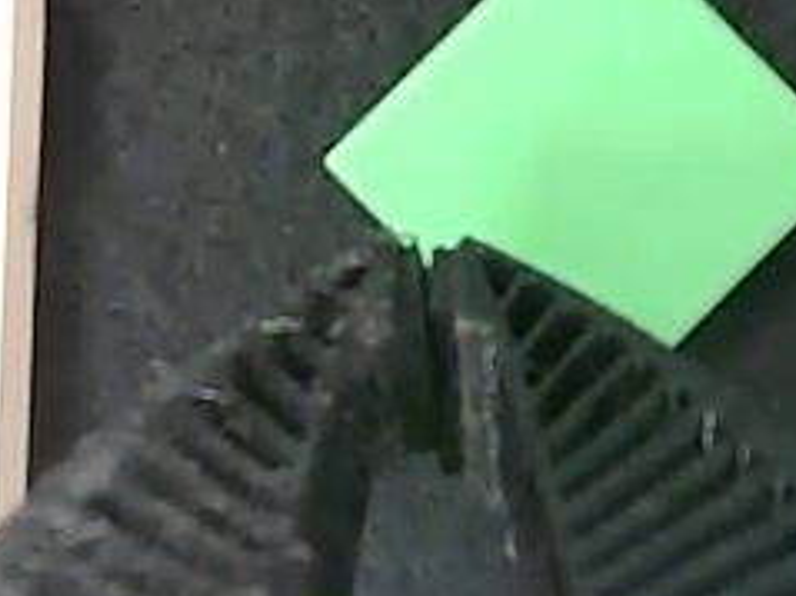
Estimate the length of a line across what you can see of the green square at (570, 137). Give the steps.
Physical size ≈ 3.5 cm
Endpoints: (456, 23), (727, 294)
Apparent size = √((727 - 456)² + (294 - 23)²) = 383 px
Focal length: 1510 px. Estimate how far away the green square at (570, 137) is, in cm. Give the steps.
Distance from the camera = focal length × physical size / apparent size = 1510 × 3.5 / 383 = 13.8 cm
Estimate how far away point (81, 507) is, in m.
0.094
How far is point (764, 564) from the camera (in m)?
0.091
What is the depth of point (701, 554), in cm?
9.2
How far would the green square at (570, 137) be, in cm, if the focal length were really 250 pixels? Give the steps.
Distance from the camera = focal length × physical size / apparent size = 250 × 3.5 / 383 = 2.3 cm
